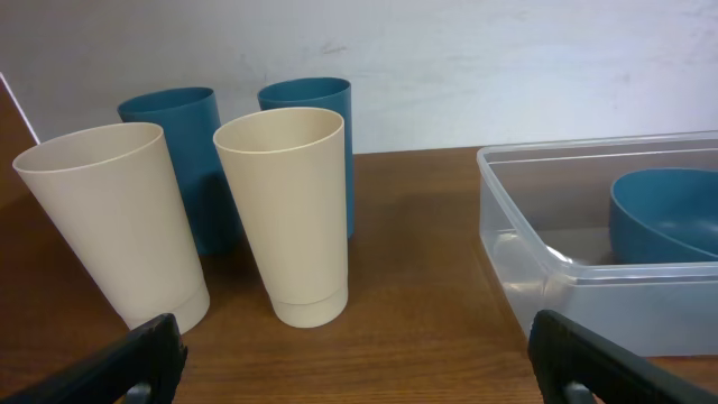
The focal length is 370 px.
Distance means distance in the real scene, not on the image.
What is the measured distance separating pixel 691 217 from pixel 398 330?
312 mm

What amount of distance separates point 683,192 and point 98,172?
0.492 m

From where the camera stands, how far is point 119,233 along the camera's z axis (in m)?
0.245

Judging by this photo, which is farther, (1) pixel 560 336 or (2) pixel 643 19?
(2) pixel 643 19

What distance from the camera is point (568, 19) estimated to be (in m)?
0.519

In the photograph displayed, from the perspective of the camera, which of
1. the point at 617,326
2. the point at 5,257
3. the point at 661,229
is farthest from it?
the point at 5,257

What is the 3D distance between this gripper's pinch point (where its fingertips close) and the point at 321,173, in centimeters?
15.0

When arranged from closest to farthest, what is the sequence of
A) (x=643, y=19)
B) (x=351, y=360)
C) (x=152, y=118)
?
(x=351, y=360)
(x=152, y=118)
(x=643, y=19)

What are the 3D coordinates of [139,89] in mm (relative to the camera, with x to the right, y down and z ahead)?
(-354, -182, 578)

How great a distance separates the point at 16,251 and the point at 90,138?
291mm

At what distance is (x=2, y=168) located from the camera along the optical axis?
1.876 ft

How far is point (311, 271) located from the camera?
275 millimetres

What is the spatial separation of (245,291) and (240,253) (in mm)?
66

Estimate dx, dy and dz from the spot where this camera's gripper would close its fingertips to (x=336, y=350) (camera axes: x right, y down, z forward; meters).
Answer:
(-0.019, 0.084, 0.194)

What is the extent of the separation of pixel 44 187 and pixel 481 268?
349 millimetres

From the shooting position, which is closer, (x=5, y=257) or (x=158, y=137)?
(x=158, y=137)

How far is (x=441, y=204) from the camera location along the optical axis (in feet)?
1.525

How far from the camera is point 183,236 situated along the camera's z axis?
0.949 ft

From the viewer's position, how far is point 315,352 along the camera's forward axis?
28.9cm

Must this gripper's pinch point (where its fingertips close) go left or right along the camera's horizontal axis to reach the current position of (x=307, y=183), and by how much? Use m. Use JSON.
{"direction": "left", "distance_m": 0.032}

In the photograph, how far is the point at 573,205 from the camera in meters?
0.384

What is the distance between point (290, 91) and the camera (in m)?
0.369

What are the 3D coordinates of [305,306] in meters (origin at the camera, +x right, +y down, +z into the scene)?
(-0.045, 0.085, 0.296)

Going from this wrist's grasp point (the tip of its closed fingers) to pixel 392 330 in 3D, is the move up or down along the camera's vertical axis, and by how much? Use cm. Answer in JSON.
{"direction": "down", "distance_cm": 7.2}

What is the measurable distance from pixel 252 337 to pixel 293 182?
15.8cm

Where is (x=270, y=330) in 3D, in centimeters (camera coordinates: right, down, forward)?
(-7.7, 10.9, 31.1)

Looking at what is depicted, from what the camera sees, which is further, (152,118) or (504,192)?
(152,118)
